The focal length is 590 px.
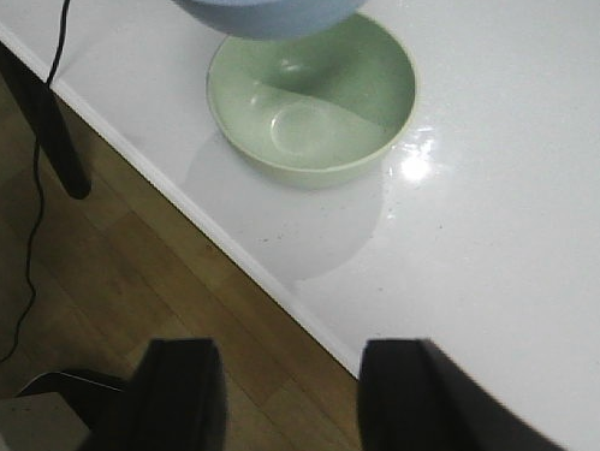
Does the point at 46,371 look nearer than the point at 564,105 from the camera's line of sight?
No

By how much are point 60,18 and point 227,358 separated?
73.2 cm

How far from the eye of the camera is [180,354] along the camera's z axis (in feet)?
0.331

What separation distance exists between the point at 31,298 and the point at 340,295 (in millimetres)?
912

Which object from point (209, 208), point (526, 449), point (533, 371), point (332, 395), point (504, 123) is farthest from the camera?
point (332, 395)

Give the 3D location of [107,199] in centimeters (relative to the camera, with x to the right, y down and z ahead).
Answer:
(-39.7, -5.5, 121.0)

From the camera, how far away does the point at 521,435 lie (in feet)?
0.265

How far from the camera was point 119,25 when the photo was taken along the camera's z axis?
0.469m

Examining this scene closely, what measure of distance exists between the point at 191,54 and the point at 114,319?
29.92 inches

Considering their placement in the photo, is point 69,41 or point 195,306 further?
point 195,306

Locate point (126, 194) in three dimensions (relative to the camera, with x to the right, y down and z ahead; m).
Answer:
(-0.359, -0.065, 1.215)

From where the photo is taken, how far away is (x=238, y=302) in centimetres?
112.2

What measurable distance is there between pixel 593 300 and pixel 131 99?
1.125ft

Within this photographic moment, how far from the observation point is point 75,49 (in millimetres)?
457

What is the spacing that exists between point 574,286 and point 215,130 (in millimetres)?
260

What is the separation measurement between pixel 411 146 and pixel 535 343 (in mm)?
153

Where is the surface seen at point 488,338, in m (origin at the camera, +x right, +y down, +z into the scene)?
(0.114, 0.068, 0.365)

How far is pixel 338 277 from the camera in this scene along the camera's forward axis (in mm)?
379

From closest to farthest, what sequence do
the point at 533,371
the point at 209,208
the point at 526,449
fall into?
the point at 526,449, the point at 533,371, the point at 209,208

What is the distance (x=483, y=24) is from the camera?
18.87 inches

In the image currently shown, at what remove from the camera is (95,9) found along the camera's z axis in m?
0.477

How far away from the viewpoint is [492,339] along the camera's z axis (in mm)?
365
